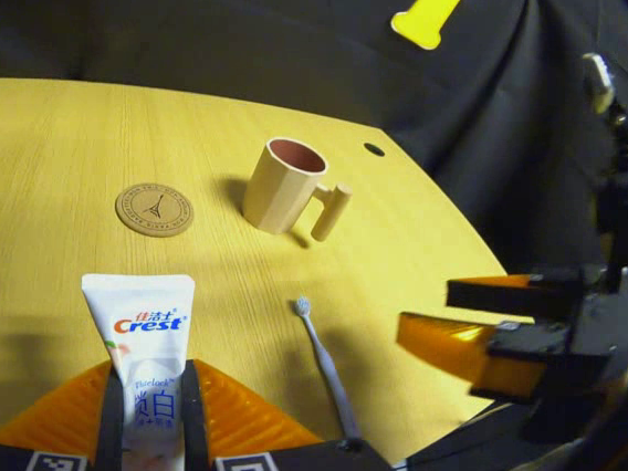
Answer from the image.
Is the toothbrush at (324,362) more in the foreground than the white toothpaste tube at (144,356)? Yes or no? No
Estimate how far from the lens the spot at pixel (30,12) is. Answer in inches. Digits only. 12.7
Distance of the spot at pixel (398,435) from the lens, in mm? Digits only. 321
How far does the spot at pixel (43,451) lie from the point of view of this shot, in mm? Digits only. 51
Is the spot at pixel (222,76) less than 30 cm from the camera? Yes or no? No
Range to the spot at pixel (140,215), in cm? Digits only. 36.1
